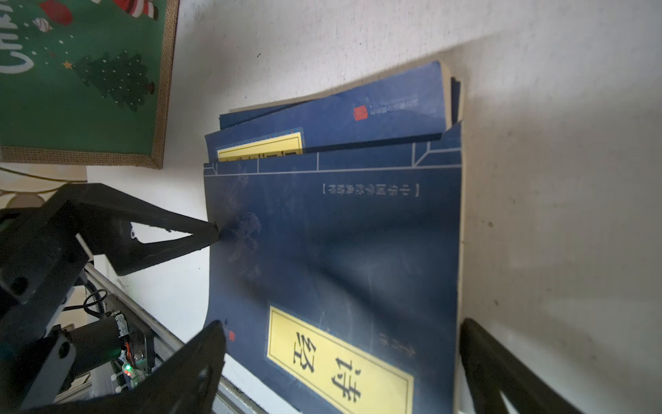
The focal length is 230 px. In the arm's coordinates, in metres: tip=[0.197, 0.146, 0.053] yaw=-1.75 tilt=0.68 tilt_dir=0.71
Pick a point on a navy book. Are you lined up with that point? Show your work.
Navy book: pixel (334, 257)
Going straight down, the gripper lands at: (364, 308)
Offset right in the image ~ -0.018 m
Offset up in the image ~ 0.021 m
Image right, in the arm's axes = (cos(yaw), sin(yaw)) = (cos(-1.75), sin(-1.75)) = (-0.178, -0.984)
Image up, in the arm's axes = (-sin(yaw), cos(yaw)) = (0.984, -0.178)
Move = offset right * image right + offset up * image up = -0.018 * (-0.178, -0.984) + 0.021 * (0.984, -0.178) = (0.024, 0.014) m
Goal = tip + move = (0.197, 0.146) + (0.024, 0.014) = (0.221, 0.160) m
Length of the move = sqrt(0.024**2 + 0.014**2) = 0.028 m
Lined up (within 0.02 m)? 0.028 >= 0.02, so no
